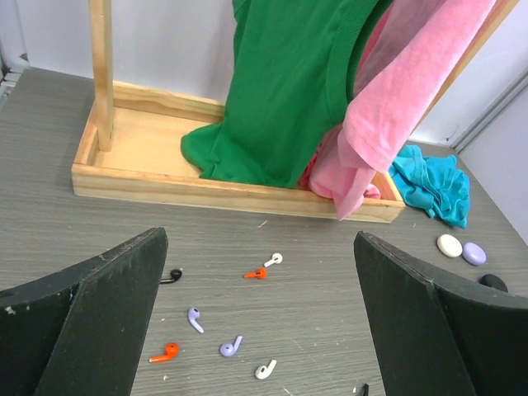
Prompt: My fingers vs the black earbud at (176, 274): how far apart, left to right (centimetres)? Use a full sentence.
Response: Taken left-right from the claw, the black earbud at (176, 274) is located 11.4 centimetres to the left.

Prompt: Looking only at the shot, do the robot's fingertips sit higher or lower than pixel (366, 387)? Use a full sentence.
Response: The robot's fingertips are higher in the shot.

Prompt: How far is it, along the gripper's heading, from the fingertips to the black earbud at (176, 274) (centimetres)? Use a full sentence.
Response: In the pointing direction, the distance still to close between the jaws and the black earbud at (176, 274) is 11.4 centimetres.

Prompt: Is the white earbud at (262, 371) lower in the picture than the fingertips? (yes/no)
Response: Yes.

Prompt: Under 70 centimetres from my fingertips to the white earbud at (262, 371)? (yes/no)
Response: yes

